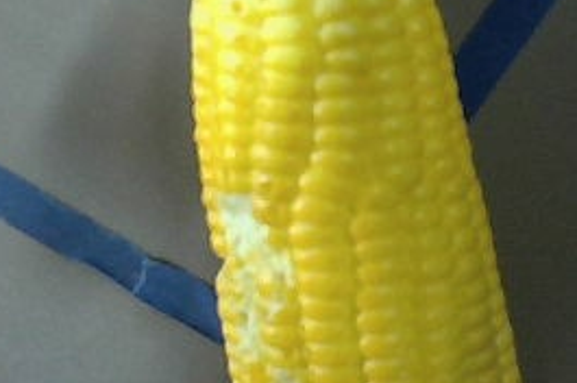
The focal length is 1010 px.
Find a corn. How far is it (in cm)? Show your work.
Location: (362, 301)
Edge pixels: (208, 209), (471, 167)
Size in pixels = √((471 − 208)² + (209 − 167)²) = 266 px
Real size ≈ 4.3 cm
Depth = focal length × real size / size in pixels = 1010 × 4.3 / 266 = 16.3 cm
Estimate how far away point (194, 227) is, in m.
0.199
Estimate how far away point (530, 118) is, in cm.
19.3
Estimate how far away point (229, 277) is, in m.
0.167
